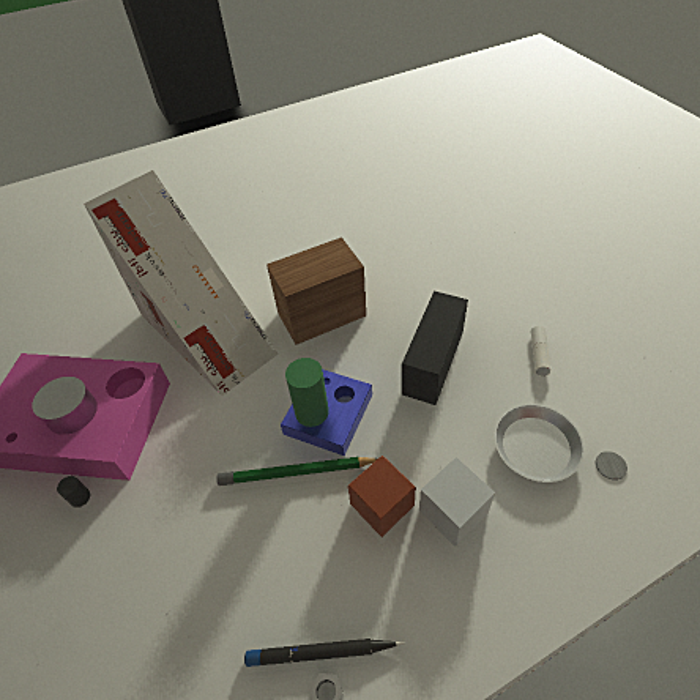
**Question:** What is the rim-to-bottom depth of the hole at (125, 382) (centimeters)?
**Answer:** About 1.7 cm.

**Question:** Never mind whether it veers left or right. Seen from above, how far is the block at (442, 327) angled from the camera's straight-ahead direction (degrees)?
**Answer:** About 27°.

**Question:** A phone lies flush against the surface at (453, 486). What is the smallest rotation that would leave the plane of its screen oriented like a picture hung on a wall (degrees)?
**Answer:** About 90°.

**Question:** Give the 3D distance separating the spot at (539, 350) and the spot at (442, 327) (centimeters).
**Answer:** About 10.0 cm.

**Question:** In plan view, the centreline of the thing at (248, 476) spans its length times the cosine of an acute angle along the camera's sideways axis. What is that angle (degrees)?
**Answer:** About 6°.

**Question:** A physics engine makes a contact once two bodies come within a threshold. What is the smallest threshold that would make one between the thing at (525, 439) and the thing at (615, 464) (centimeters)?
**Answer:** About 1.6 cm.

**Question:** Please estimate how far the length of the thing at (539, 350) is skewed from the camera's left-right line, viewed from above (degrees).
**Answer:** About 83°.

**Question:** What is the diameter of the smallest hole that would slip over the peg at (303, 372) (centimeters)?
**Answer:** About 2.9 cm.

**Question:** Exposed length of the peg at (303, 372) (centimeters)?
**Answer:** About 5.9 cm.

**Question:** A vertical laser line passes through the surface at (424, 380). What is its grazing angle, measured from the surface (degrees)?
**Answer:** About 0°.

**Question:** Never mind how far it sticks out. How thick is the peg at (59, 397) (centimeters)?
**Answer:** About 4.1 cm.

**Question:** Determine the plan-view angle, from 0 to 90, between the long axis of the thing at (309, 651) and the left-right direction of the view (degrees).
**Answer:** About 3°.

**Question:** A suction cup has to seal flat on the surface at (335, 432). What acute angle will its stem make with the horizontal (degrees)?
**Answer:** About 89°.

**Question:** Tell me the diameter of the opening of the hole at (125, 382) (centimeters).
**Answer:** About 3.4 cm.

